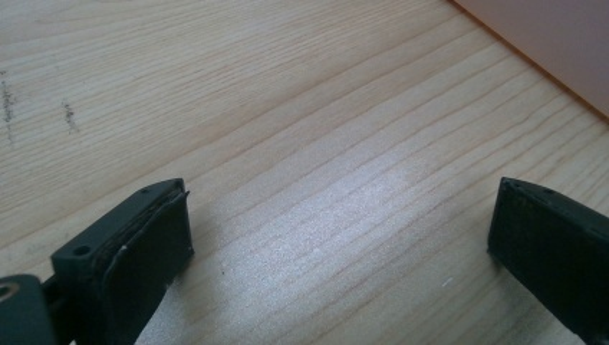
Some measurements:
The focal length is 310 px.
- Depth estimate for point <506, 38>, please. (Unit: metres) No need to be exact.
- 0.14m
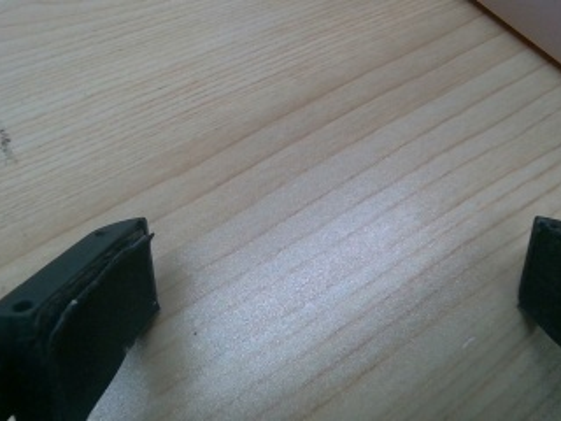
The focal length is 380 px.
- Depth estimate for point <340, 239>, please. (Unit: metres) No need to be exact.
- 0.11m
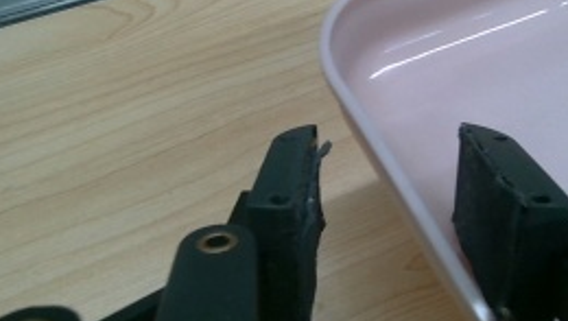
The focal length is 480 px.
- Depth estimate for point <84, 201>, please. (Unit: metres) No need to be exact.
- 0.21m
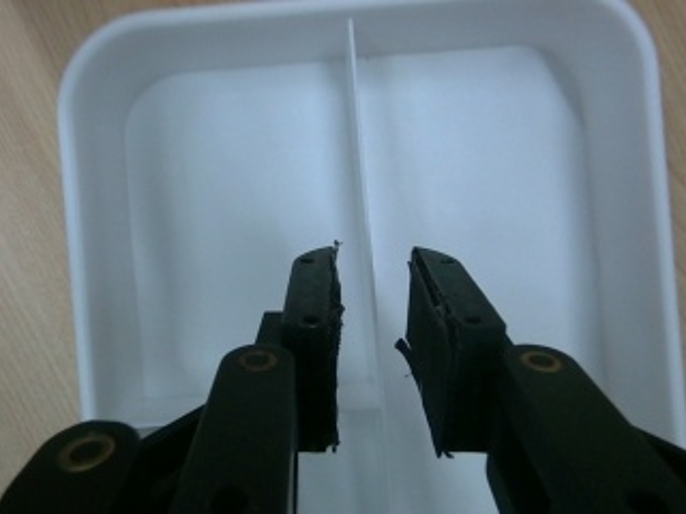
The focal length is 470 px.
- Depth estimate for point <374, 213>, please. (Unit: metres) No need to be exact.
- 0.15m
